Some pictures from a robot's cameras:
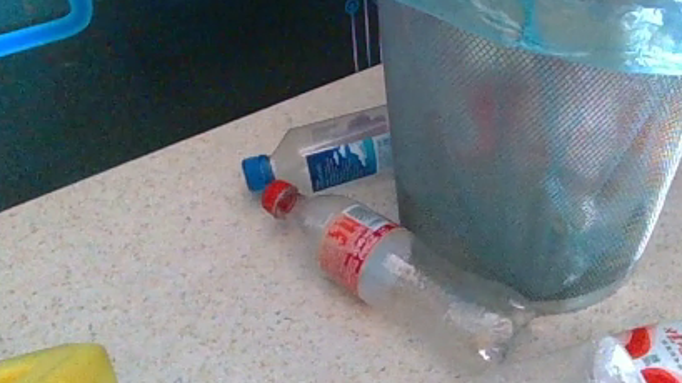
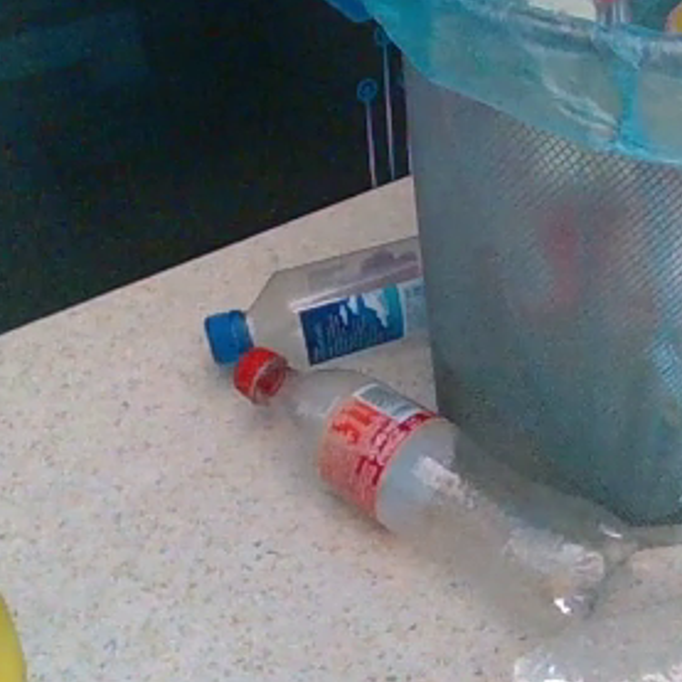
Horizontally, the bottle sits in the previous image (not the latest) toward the right.
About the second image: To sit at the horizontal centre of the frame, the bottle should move left.
